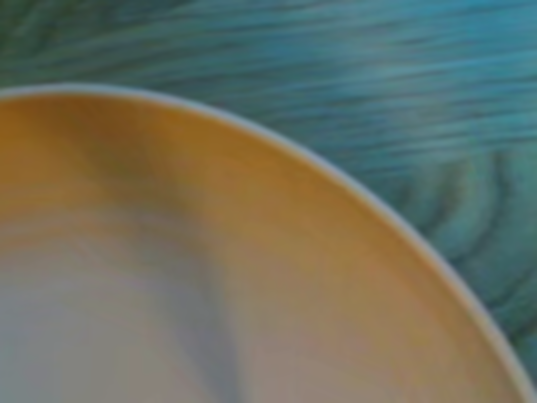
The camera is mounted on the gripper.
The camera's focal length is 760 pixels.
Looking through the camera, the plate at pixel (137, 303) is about 0.18 m away.
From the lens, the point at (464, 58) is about 0.16 m away.
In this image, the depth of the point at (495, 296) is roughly 0.16 m.
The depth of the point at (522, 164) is 0.16 m.
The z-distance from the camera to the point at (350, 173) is 0.17 m.
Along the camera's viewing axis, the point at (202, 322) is 0.17 m out.
